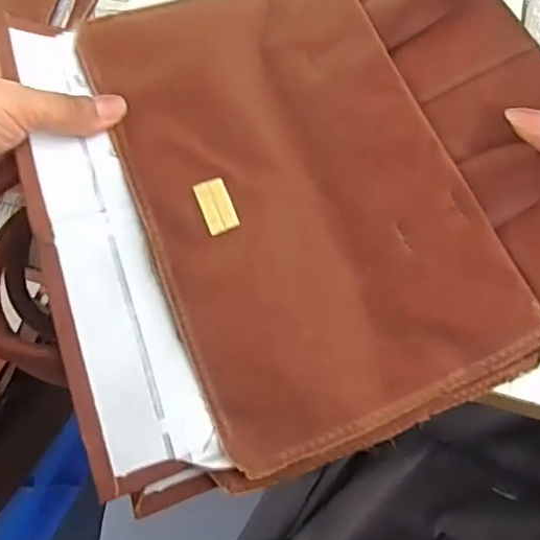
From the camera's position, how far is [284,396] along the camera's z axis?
11.01 inches

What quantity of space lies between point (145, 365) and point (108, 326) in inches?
0.99

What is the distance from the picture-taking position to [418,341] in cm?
27.8

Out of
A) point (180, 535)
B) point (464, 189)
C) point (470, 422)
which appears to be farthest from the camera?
point (470, 422)

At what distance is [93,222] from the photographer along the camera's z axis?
11.75 inches

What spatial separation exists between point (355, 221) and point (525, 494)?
0.979 ft

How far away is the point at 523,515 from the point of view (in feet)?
1.502

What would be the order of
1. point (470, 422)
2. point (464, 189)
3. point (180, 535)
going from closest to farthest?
point (464, 189)
point (180, 535)
point (470, 422)

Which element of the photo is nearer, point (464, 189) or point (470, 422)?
point (464, 189)

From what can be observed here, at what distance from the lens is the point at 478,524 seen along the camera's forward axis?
0.444m

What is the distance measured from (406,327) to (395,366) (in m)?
0.018

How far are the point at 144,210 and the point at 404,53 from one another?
15.5 centimetres

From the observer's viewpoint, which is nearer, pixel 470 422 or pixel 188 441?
pixel 188 441

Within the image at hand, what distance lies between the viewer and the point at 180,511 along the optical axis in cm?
43.2

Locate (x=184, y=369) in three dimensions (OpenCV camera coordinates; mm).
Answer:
(-39, 44, 286)

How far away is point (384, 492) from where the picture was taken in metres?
0.441

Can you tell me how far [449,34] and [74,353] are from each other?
0.239 meters

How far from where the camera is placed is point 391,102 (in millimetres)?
293

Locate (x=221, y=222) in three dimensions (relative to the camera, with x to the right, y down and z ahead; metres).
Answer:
(-0.023, -0.025, 0.302)

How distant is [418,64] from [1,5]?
0.257 metres

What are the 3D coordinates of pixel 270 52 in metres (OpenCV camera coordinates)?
(0.000, -0.122, 0.327)

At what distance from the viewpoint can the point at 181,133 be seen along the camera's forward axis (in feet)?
1.032
